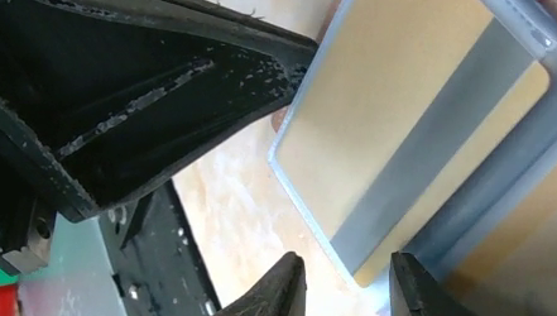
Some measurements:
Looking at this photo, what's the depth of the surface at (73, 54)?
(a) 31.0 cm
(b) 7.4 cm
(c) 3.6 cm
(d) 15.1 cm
d
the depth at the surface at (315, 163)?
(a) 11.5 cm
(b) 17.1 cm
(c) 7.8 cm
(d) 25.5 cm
b
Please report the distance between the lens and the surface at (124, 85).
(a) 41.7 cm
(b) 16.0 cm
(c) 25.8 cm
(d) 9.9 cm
b
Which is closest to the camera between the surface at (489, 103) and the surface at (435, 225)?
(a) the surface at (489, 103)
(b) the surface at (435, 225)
a
